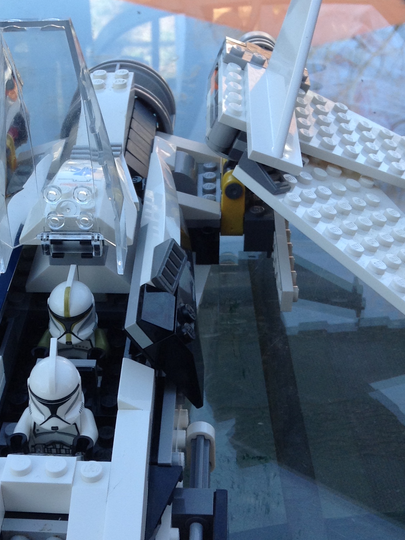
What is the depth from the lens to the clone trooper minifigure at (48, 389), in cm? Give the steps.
Edge pixels: (54, 337), (54, 454)
Physical size across the line of sight ≈ 2.8 cm
Apparent size = 454 - 337 = 117 px
Focal length ≈ 890 px
Depth = focal length · physical size / apparent size = 890 · 2.8 / 117 = 21.3 cm
